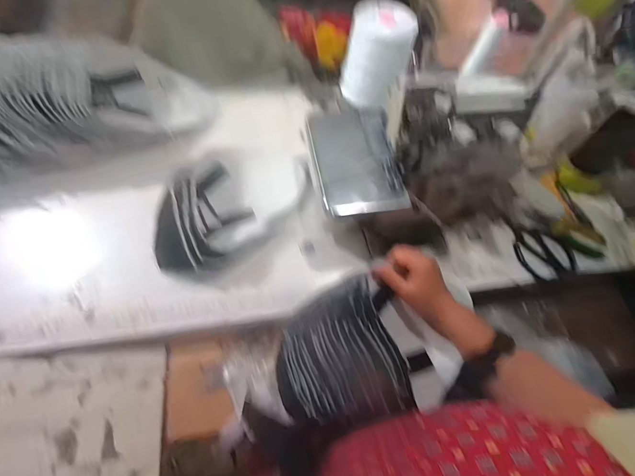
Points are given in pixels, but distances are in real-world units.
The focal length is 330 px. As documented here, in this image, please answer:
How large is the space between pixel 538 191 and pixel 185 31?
801 mm

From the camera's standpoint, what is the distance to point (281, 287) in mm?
533

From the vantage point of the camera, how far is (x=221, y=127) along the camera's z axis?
0.692 meters

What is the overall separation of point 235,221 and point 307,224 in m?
0.125

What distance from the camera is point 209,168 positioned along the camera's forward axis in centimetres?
60.7

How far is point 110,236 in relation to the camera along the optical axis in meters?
0.543

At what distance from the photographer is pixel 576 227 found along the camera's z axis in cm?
60.9

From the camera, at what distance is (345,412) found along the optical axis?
39.9 cm

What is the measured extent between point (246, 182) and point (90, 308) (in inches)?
12.30

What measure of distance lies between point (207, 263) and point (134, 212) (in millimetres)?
179

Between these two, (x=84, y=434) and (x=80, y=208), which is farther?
(x=80, y=208)

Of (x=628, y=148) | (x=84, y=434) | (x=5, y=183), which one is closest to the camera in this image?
(x=84, y=434)

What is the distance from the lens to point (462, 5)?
62.40 inches

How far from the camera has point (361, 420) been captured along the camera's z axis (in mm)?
395

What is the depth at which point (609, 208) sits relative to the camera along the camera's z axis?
2.140 feet

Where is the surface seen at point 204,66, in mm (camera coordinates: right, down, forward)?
(-260, -394, 765)

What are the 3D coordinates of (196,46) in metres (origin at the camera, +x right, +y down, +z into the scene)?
(-0.269, -0.424, 0.738)

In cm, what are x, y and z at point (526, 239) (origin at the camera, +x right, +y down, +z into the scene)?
(37.7, 0.3, 60.1)

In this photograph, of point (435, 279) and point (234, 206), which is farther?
point (234, 206)

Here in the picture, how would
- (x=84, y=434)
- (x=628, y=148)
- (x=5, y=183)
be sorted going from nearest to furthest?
(x=84, y=434) < (x=5, y=183) < (x=628, y=148)

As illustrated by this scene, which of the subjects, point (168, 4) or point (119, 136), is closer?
point (119, 136)

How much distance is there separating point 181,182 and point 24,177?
0.952 ft

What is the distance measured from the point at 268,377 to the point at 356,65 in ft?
1.950
